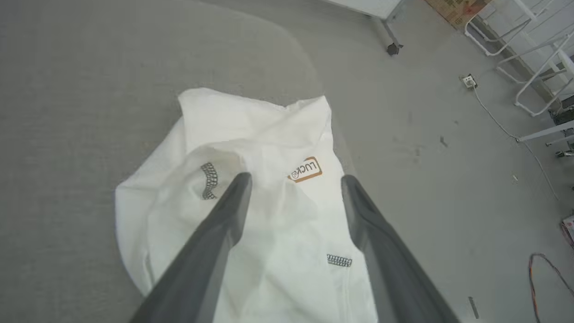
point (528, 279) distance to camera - 88.2cm.
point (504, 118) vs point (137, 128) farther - Point (504, 118).
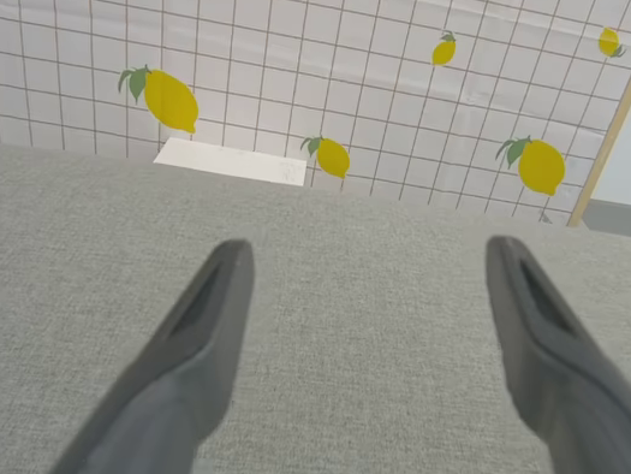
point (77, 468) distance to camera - 6.9cm.
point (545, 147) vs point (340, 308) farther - Point (545, 147).
